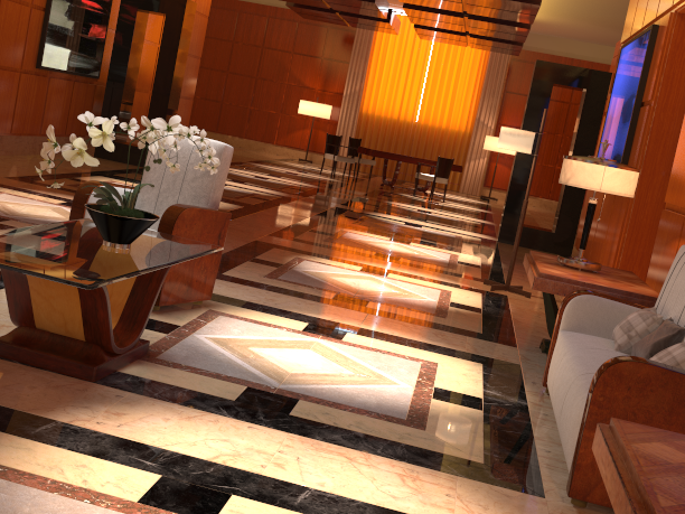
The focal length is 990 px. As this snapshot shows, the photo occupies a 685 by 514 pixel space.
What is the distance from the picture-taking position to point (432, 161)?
67.0 feet

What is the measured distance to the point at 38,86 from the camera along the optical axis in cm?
1238

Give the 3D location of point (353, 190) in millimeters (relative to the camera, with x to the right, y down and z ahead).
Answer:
(188, -1199, 17975)

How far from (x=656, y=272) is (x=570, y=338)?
2.07m

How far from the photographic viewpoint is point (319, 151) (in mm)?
25490

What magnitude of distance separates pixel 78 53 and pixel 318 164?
12.4 meters

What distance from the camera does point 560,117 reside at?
24588mm

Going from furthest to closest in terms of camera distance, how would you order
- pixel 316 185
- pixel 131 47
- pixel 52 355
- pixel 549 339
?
pixel 316 185 → pixel 131 47 → pixel 549 339 → pixel 52 355

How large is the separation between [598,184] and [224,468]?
11.2 ft

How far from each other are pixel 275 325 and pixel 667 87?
180 inches

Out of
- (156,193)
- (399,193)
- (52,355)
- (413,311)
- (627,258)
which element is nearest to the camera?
(52,355)

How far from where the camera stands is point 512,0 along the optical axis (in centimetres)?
1381

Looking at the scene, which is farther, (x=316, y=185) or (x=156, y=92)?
(x=316, y=185)

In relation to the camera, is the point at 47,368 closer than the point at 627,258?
Yes

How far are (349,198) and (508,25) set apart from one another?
13.2 ft

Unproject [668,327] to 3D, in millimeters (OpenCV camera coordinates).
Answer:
(1409, 302, 4423)

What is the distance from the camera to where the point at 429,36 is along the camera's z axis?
20.9 m

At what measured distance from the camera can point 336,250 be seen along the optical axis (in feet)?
31.1

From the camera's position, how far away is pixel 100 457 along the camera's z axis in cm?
323

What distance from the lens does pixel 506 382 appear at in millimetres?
5505

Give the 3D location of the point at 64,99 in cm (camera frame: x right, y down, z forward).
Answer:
(-379, -215, 1324)

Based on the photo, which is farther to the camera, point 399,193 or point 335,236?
point 399,193

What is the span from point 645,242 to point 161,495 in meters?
6.50
